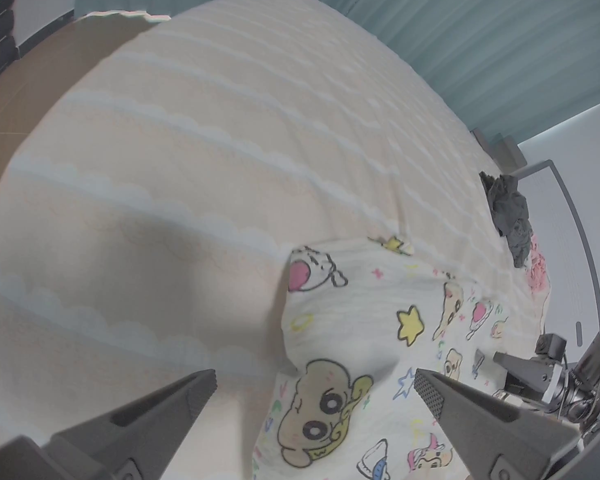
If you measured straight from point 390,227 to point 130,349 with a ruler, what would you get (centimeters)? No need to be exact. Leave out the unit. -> 24
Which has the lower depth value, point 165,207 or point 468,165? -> point 165,207
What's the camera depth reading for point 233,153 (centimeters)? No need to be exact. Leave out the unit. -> 16
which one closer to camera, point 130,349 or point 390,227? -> point 130,349
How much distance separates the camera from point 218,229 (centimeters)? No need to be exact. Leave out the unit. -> 14
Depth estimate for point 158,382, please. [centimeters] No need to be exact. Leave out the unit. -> 9
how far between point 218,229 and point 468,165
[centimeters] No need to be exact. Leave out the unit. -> 80
